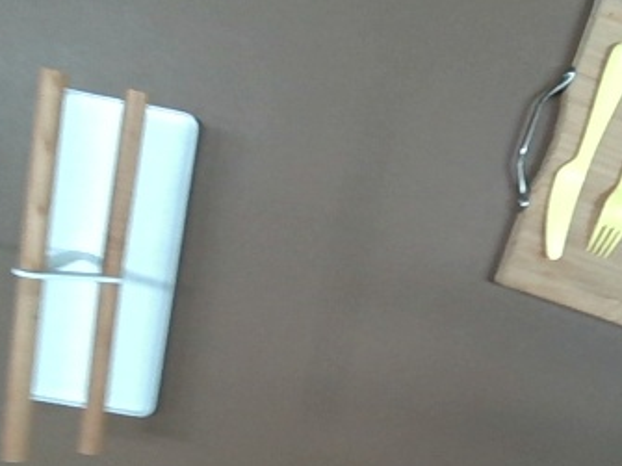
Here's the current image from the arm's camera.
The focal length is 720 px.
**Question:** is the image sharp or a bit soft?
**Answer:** It's a bit soft, with fine detail slightly blurred.

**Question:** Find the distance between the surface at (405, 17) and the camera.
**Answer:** 57.4 centimeters.

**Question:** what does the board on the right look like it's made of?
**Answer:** It looks like wood, with a light brown grain.

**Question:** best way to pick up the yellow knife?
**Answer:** Grip it across the handle.

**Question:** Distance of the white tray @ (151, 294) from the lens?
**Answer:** 56.7 centimeters.

